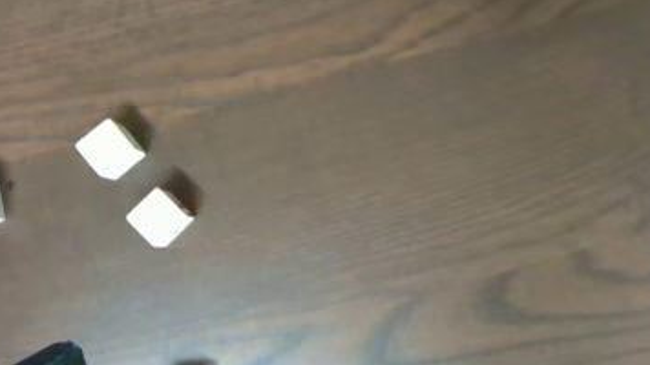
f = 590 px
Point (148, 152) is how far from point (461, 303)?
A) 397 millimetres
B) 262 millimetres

B)

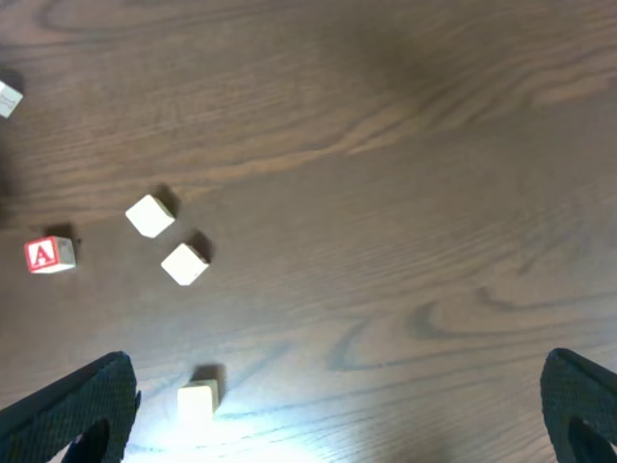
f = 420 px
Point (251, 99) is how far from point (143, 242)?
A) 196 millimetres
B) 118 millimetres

A)

